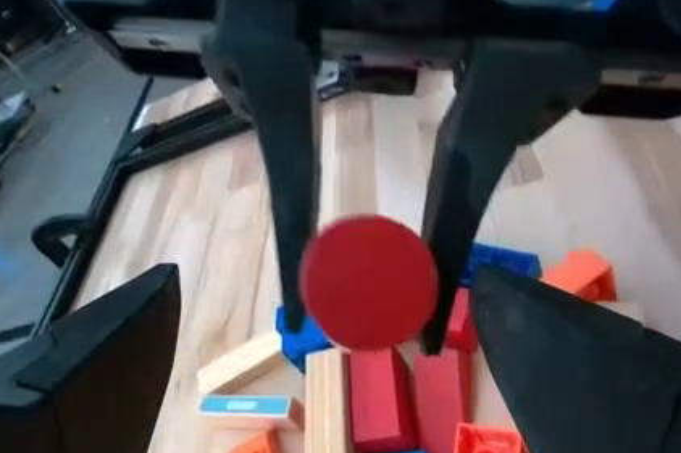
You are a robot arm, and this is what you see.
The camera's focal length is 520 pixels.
Question: lateral offset of the small red block near (384,426) from the gripper fingers?
A: right: 5.1 cm
B: left: 5.1 cm
Answer: A

Question: Based on this wrist cam shot, is the orange brick near (584,276) left of where the TCP is now?
A: No
B: Yes
Answer: A

Question: How much further along its pointing direction must the tool tip go to reach the level of the orange brick near (584,276)?
A: 52.3 cm
B: 16.4 cm
C: 29.3 cm
Answer: B

Question: Check whether the blue block near (300,347) sits less than 56 cm away from the jaw tips.
A: Yes
B: No
Answer: A

Question: How far ahead, along the approach direction, is the small red block near (384,426) from the gripper fingers?
A: 13.5 cm
B: 27.4 cm
Answer: A

Question: Determine the vertical component, in the gripper camera image, of the small red block near (384,426)'s offset from the gripper's pointing line.
A: down: 16.5 cm
B: up: 16.5 cm
Answer: A

